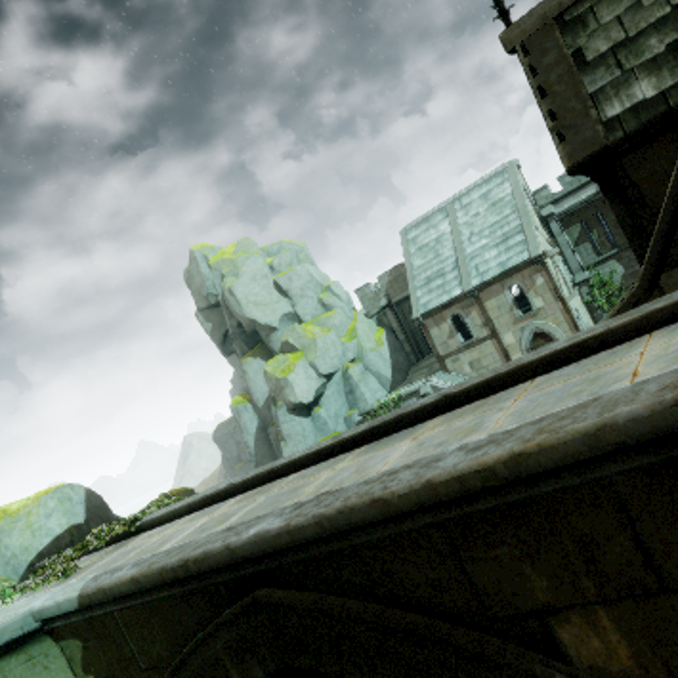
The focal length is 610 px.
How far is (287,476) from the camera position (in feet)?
30.9

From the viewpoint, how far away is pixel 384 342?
44.0 meters

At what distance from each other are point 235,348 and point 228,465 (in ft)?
70.3

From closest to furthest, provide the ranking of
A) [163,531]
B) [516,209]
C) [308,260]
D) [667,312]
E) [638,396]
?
[638,396] < [667,312] < [163,531] < [516,209] < [308,260]

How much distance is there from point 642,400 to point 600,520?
0.80 metres

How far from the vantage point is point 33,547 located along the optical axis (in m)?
14.2

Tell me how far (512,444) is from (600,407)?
56 cm

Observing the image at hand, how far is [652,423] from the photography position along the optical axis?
3315 millimetres

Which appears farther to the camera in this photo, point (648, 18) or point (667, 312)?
point (648, 18)

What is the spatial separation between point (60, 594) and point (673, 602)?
259 inches

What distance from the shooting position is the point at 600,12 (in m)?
11.4

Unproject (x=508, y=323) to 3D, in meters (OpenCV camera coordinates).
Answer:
(9.95, -0.81, 36.61)

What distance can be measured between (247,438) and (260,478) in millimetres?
38754

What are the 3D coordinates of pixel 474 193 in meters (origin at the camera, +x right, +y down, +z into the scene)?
(8.52, -9.11, 39.67)

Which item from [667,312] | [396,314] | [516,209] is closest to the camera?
[667,312]

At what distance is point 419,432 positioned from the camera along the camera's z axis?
294 inches

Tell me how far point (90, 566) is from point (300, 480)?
4.94m

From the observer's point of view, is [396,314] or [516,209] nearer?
[516,209]

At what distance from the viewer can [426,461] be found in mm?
4575

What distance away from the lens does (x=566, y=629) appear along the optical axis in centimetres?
396

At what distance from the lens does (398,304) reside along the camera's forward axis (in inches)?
1786

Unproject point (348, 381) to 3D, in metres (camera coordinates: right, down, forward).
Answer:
(0.59, 3.01, 42.44)

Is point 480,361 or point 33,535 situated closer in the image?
point 33,535
